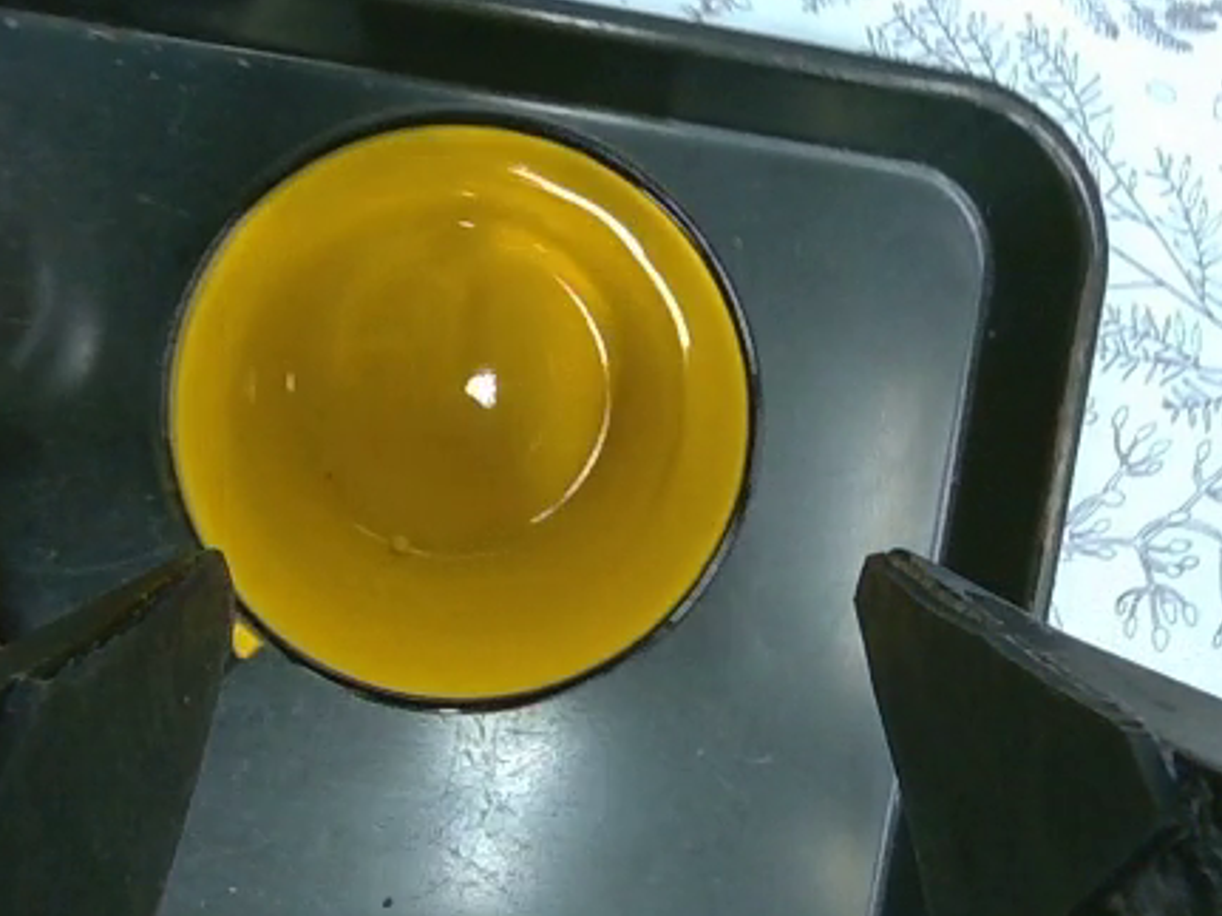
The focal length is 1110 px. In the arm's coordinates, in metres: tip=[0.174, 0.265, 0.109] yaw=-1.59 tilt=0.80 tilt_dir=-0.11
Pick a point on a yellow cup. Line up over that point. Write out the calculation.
Yellow cup: pixel (537, 494)
Where the gripper would land: (524, 530)
Gap right in the image ≈ 0.002 m
Gap up in the image ≈ 0.007 m
Image right, in the arm's axes = (cos(yaw), sin(yaw)) = (cos(-1.59), sin(-1.59)) = (-0.019, -1.000)
Image up, in the arm's axes = (-sin(yaw), cos(yaw)) = (1.000, -0.019)
Move = gap right × image right + gap up × image up = 0.002 × (-0.019, -1.000) + 0.007 × (1.000, -0.019) = (0.007, -0.002) m
Goal = tip + move = (0.174, 0.265) + (0.007, -0.002) = (0.181, 0.263) m
Distance to move = √(0.007² + (-0.002)²) = 0.007 m
Already lined up (within 0.02 m)? 0.007 < 0.02, so yes
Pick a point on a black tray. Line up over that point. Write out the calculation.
Black tray: pixel (628, 891)
Where the gripper would land: (524, 530)
Gap right in the image ≈ 0.027 m
Gap up in the image ≈ -0.095 m
Image right, in the arm's axes = (cos(yaw), sin(yaw)) = (cos(-1.59), sin(-1.59)) = (-0.019, -1.000)
Image up, in the arm's axes = (-sin(yaw), cos(yaw)) = (1.000, -0.019)
Move = gap right × image right + gap up × image up = 0.027 × (-0.019, -1.000) + (-0.095) × (1.000, -0.019) = (-0.096, -0.025) m
Goal = tip + move = (0.174, 0.265) + (-0.096, -0.025) = (0.078, 0.240) m
Distance to move = √((-0.096)² + (-0.025)²) = 0.099 m
Already lined up (within 0.02 m)? 0.099 ≥ 0.02, so no
